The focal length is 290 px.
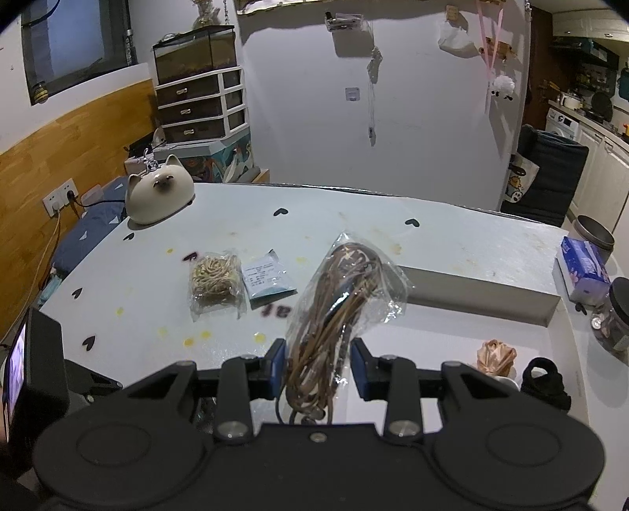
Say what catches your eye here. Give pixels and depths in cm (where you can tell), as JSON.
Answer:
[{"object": "jar", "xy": [613, 318]}, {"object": "black scrunchie", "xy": [545, 381], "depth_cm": 24.2}, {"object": "peach scrunchie", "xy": [496, 356], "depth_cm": 26.9}, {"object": "tin", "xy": [594, 234]}, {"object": "paper packet", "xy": [267, 281], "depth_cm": 41.6}, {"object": "cat-shaped ceramic", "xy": [159, 195], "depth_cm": 56.0}]

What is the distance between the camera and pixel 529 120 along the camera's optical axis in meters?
2.152

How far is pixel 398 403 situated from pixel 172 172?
2.199ft

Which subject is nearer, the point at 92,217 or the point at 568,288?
the point at 568,288

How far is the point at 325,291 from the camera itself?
0.528 feet

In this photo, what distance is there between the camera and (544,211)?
1053 mm

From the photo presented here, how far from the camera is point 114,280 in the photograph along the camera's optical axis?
1.484 feet

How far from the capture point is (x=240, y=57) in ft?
3.163

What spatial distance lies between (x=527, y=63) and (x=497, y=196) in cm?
60.6

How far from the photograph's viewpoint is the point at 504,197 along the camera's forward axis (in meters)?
1.094

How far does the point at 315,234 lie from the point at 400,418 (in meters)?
0.462

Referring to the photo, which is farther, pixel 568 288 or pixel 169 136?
pixel 169 136

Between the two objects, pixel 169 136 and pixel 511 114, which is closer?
pixel 511 114

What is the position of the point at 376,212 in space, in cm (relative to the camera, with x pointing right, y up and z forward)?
(10.9, 11.7, 55.2)

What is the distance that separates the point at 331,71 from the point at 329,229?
0.821m

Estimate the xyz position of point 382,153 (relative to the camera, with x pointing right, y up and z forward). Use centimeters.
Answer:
(25.9, 49.0, 111.8)

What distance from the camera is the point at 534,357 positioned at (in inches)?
11.49

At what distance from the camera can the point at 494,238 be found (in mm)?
479
